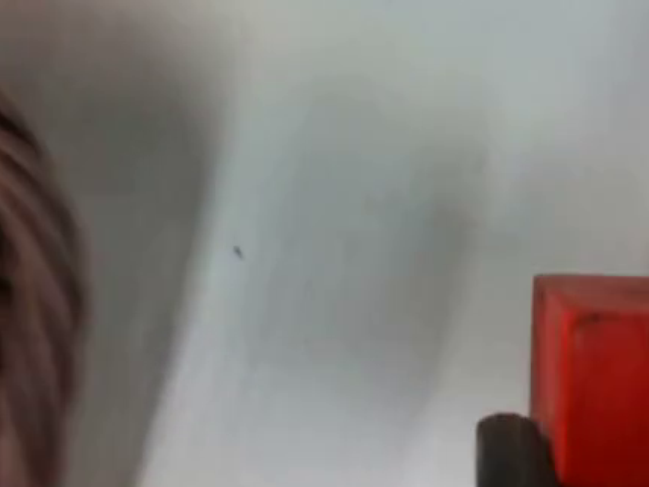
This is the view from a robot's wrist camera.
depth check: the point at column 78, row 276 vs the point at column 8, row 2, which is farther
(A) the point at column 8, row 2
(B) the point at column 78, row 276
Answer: (A) the point at column 8, row 2
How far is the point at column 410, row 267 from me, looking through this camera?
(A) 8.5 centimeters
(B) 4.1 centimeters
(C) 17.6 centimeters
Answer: (C) 17.6 centimeters
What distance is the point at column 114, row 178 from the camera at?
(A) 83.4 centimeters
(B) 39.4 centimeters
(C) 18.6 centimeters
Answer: (C) 18.6 centimeters
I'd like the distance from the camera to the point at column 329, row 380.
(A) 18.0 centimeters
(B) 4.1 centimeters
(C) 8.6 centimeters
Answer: (A) 18.0 centimeters
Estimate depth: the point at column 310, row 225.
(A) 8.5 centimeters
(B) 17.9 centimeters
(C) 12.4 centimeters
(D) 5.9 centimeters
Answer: (B) 17.9 centimeters
